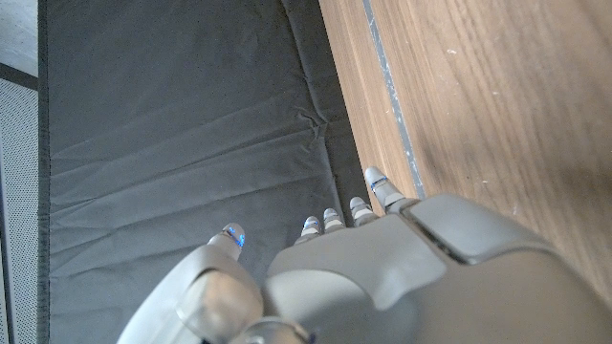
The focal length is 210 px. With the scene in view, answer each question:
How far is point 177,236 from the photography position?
52.8cm

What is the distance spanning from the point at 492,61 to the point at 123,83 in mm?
799

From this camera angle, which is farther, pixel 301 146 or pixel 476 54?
pixel 301 146

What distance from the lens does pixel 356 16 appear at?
0.304 meters

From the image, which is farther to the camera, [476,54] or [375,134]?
[375,134]

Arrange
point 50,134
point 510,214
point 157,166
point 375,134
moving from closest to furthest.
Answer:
point 510,214, point 375,134, point 157,166, point 50,134

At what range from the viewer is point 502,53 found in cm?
11.0

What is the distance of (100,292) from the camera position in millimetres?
534

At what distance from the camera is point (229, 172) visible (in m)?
0.533

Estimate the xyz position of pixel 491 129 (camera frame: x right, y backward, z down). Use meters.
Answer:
(0.114, -0.128, -0.027)

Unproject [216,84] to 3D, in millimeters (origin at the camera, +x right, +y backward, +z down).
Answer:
(-226, -567, -228)

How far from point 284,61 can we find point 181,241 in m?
0.492

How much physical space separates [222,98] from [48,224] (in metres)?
0.566

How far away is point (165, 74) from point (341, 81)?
482mm

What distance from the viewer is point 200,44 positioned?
0.588 meters

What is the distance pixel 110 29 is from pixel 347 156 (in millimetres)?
775

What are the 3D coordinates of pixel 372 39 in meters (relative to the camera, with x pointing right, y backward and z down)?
(0.089, -0.268, -0.160)

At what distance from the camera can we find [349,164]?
19.91 inches

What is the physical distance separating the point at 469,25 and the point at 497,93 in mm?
41

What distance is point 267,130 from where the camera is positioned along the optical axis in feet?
1.756

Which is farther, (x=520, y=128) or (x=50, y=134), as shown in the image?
(x=50, y=134)

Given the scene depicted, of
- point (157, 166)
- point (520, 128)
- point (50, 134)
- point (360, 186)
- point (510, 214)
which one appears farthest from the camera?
point (50, 134)

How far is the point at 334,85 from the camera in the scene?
0.531 m
